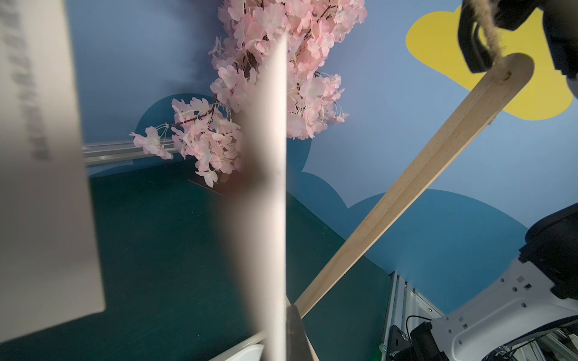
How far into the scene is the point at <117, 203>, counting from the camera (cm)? Somewhere near 42.3 cm.
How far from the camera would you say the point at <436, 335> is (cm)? Its depth is about 36.1 cm.
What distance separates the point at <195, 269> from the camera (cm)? Looks like 39.8 cm.
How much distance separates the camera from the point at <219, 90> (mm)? Maybe 400 mm.
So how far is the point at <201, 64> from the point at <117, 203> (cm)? Approximately 34.4 cm.
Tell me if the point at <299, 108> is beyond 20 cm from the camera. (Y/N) Y.
